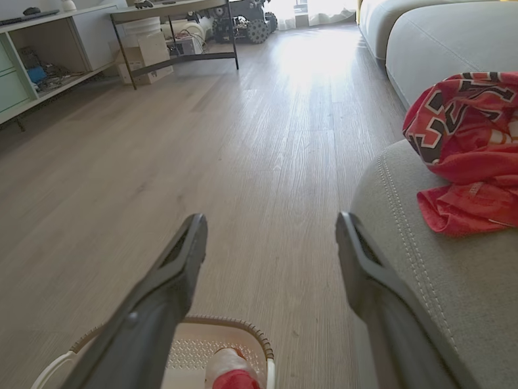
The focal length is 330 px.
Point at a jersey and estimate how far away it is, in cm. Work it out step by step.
Position in the image: (499, 144)
Opposite edges: (503, 72), (512, 227)
Size in the image = √((512 − 503)² + (227 − 72)²) = 155 px
Actual size ≈ 13.3 cm
Depth = focal length × actual size ÷ size in the image = 330 × 13.3 ÷ 155 = 28.3 cm
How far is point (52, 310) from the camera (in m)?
0.736
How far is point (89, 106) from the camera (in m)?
2.129
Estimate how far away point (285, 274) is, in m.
0.735
